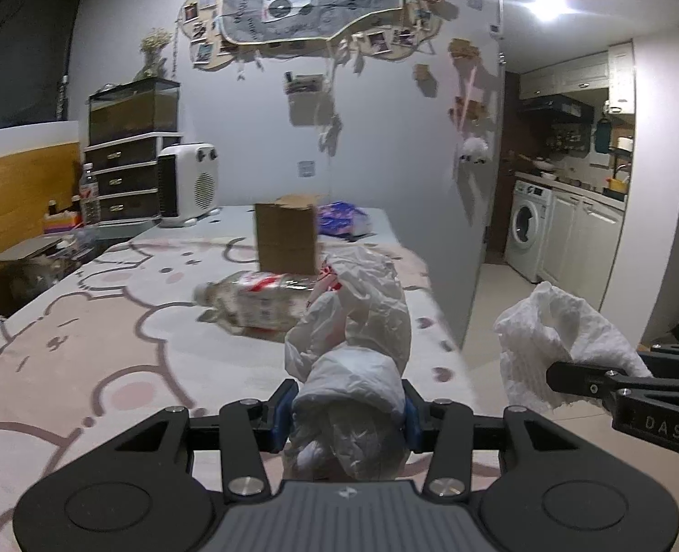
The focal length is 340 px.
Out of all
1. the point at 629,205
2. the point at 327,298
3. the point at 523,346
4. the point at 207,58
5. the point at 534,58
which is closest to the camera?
the point at 327,298

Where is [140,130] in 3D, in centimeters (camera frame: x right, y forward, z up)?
(-66.1, 92.7, 50.3)

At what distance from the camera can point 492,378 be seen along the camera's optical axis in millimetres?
1475

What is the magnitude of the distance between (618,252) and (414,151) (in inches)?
58.03

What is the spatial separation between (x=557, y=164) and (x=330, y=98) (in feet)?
9.477

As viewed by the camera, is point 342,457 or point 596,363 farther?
point 596,363

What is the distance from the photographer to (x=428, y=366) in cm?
33.8

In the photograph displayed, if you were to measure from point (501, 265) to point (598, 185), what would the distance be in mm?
1256

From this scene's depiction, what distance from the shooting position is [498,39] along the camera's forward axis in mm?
934

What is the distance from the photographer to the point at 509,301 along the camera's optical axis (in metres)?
2.304

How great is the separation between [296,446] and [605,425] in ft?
5.564

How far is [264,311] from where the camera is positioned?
37.9 centimetres

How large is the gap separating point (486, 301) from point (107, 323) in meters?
2.332

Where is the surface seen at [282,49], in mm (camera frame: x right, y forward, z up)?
(-201, 1000, 809)

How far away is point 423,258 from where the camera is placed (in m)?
1.273

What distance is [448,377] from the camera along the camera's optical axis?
0.321 meters

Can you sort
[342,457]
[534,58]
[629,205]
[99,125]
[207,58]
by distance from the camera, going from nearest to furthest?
[342,457] → [99,125] → [207,58] → [629,205] → [534,58]

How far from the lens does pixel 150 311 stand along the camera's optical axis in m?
0.434

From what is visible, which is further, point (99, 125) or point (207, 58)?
point (207, 58)

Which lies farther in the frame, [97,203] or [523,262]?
[523,262]

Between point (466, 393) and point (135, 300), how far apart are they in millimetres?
477

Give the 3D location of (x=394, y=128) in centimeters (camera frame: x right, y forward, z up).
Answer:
(18.8, 110.1, 51.8)

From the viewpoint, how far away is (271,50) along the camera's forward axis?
100.2 centimetres
